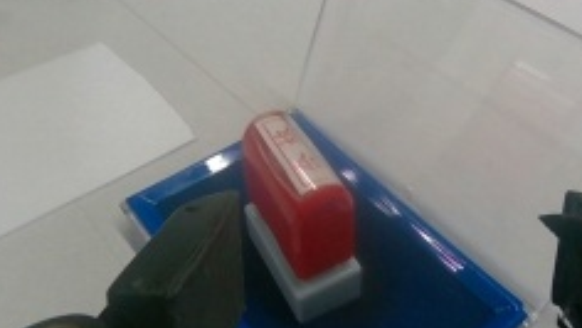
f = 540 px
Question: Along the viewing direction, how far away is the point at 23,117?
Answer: around 11.0 inches

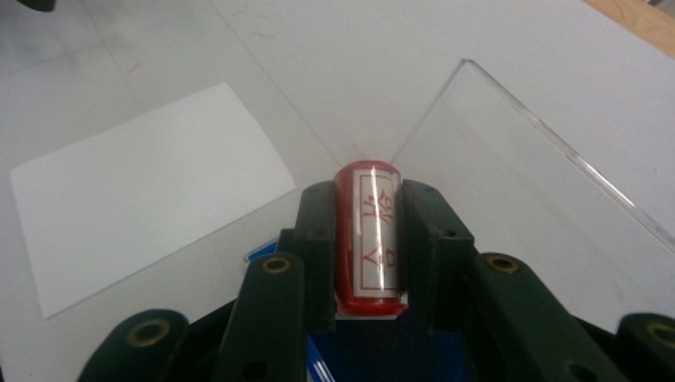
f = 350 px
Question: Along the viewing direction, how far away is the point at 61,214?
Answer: around 7.8 inches

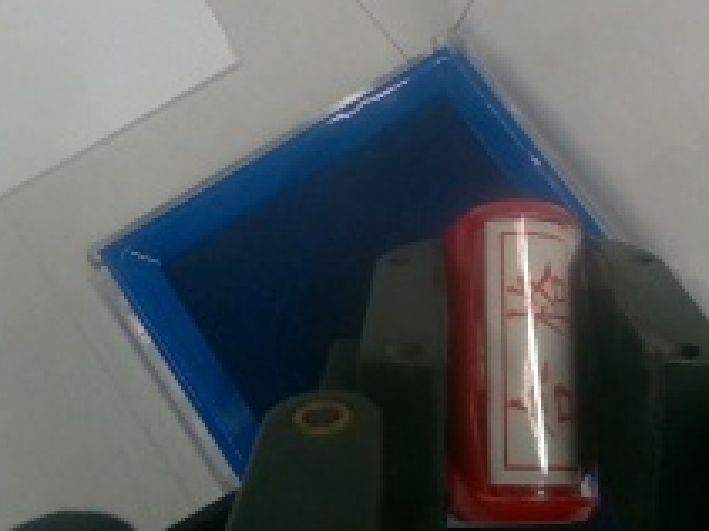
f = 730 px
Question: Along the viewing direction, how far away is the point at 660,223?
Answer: around 6.2 inches

